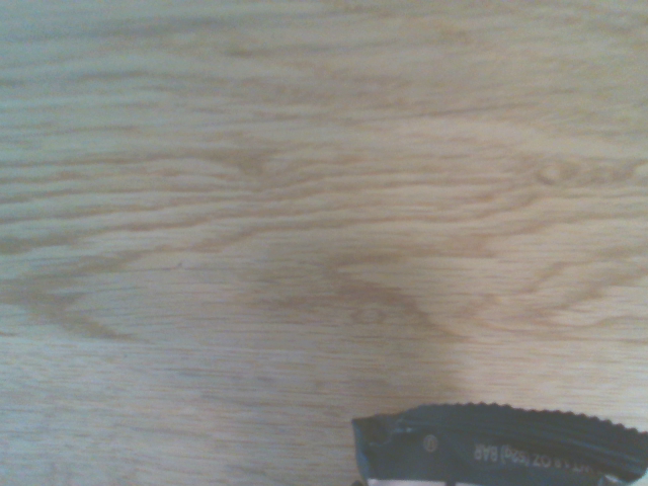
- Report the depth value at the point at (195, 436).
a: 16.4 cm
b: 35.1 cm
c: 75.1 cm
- a
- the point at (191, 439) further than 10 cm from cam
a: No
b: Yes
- b
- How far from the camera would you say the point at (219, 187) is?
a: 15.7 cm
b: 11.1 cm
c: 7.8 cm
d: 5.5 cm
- a
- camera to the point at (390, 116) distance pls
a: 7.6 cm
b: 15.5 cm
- b
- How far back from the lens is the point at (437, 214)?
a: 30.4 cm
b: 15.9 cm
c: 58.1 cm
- b
